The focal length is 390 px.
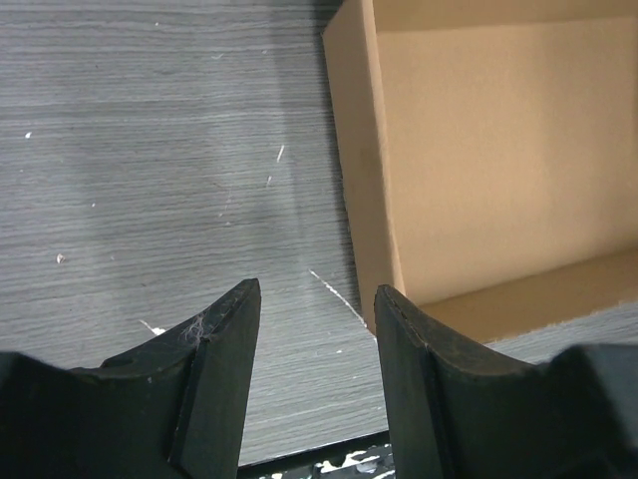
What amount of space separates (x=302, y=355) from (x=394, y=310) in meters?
0.159

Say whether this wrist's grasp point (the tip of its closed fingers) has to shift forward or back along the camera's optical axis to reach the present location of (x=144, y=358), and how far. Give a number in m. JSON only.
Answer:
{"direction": "back", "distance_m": 0.074}

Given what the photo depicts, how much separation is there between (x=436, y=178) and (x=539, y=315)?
0.108 metres

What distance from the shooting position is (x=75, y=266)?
21.3cm

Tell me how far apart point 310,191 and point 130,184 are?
103 millimetres

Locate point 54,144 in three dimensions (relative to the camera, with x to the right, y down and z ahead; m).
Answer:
(-0.139, -0.051, 0.202)

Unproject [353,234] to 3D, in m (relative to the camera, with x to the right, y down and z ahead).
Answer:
(0.021, -0.005, 0.243)

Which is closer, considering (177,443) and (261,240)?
(177,443)

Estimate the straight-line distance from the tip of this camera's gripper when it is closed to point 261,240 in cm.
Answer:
9.6

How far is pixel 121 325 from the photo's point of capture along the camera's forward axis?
0.224 m

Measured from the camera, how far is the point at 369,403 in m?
0.275

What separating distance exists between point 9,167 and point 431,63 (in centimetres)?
24.8

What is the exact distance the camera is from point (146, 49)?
0.678ft

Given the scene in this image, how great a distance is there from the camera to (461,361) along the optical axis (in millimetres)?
74

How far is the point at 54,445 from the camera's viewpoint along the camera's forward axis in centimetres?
4.0

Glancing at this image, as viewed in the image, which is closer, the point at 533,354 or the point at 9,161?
the point at 9,161

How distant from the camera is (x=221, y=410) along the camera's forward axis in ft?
0.305

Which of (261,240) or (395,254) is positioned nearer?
(395,254)

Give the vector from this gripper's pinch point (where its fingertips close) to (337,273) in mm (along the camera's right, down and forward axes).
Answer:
(14, 4, 105)

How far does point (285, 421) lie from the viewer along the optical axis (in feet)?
0.854

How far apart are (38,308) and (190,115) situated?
135 millimetres

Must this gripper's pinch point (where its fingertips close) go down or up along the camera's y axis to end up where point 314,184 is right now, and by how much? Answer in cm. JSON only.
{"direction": "up", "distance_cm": 5.2}

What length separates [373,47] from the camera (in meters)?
0.179

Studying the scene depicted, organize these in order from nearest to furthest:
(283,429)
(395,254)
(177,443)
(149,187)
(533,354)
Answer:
(177,443)
(395,254)
(149,187)
(283,429)
(533,354)

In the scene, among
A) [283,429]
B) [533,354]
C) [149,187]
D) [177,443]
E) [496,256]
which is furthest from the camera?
[533,354]

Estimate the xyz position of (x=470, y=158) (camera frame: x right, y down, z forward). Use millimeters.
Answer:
(103, -57, 265)

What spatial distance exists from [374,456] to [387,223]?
18.8cm
